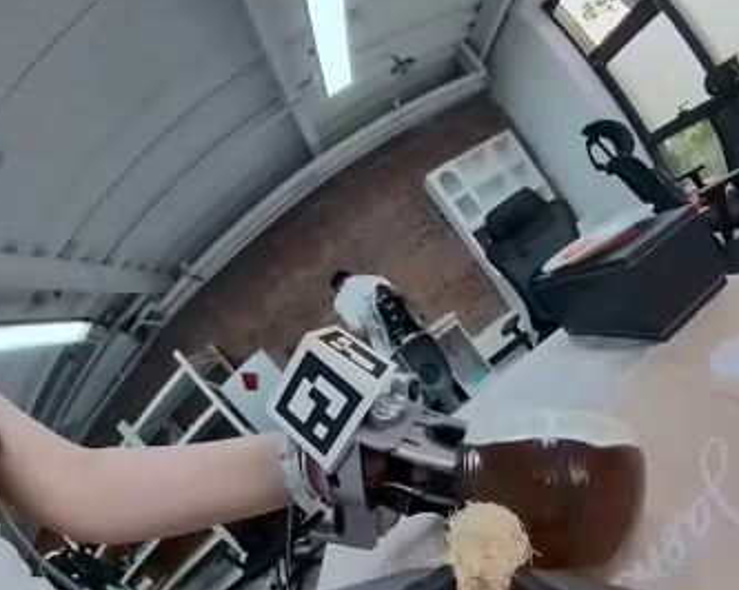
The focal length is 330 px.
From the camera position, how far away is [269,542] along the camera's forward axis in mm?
1839

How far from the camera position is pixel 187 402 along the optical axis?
325.1cm

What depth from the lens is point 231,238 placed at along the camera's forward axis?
10.465ft

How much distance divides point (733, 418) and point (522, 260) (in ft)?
5.450

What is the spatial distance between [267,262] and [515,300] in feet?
7.791

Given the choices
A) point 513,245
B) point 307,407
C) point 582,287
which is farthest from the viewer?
point 513,245

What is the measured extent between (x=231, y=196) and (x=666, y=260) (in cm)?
341.0

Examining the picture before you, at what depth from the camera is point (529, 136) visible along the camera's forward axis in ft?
10.420

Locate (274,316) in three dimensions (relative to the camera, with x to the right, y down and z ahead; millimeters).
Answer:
(-914, 178, 3397)

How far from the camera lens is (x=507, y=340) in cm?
300.8

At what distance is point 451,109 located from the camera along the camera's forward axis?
338.7 cm

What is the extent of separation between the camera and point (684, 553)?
0.075m

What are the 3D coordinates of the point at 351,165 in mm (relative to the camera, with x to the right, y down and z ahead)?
(-202, -1240, 3418)

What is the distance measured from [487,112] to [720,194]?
2.783 m

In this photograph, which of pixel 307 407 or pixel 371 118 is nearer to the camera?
pixel 307 407

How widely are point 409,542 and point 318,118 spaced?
327.5 cm

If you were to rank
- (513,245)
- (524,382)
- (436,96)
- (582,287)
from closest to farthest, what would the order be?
(582,287) → (524,382) → (513,245) → (436,96)

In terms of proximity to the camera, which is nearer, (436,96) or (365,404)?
(365,404)

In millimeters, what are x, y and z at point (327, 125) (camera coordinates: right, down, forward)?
(-422, -1501, 3137)

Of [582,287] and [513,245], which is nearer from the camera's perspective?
[582,287]

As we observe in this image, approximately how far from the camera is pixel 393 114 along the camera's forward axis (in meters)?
3.109

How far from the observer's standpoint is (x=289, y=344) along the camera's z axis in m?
3.367

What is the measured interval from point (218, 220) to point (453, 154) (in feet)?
7.453
